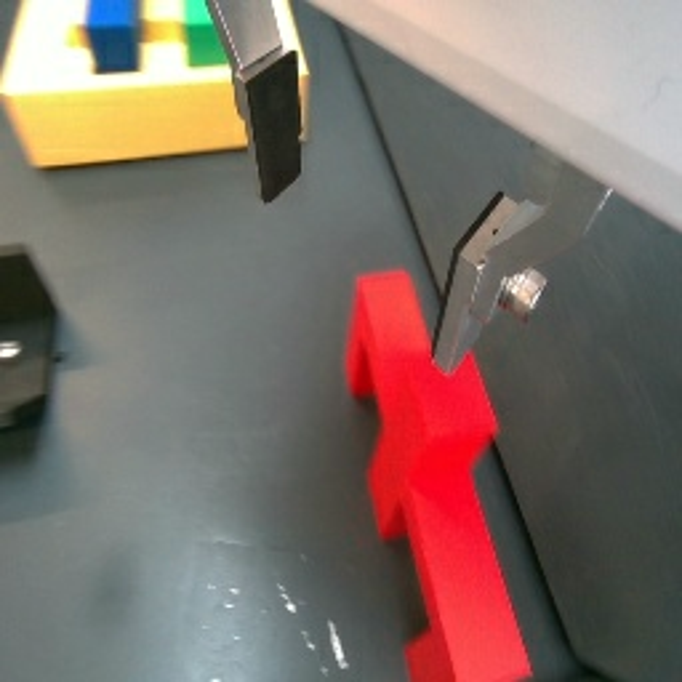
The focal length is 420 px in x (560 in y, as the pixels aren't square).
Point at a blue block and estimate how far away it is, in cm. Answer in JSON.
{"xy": [115, 27], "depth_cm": 31.0}
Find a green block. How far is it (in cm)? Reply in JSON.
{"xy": [203, 49], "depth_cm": 33.3}
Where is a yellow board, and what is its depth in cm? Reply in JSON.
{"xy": [62, 113], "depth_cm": 32.4}
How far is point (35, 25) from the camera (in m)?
0.347
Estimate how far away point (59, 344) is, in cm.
27.8
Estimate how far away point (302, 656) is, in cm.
21.2
